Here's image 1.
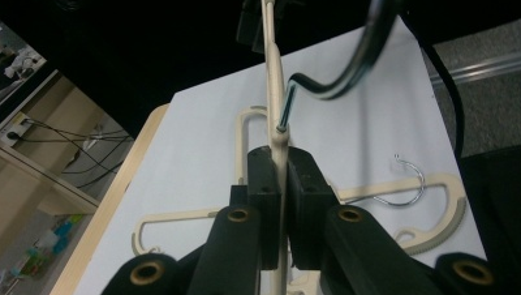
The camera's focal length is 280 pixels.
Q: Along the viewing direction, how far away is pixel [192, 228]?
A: Estimated at 0.375 meters.
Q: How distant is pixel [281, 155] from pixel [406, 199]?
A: Straight line: 0.223 meters.
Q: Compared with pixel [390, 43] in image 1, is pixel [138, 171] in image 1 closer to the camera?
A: nope
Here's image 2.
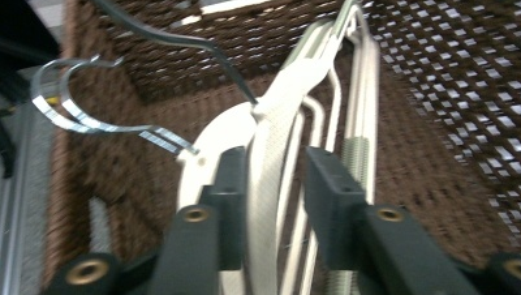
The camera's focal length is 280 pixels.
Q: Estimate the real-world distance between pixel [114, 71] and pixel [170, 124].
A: That's roughly 0.065 meters.
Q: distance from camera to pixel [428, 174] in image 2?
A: Its depth is about 0.226 meters.
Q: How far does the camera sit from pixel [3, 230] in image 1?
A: Its depth is about 1.233 meters.
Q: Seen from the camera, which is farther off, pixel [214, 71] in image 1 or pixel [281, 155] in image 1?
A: Pixel [214, 71] in image 1 is more distant.
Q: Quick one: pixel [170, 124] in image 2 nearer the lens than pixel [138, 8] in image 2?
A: nope
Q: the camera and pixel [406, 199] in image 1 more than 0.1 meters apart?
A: yep
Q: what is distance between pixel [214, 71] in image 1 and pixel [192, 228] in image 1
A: ~0.943 meters
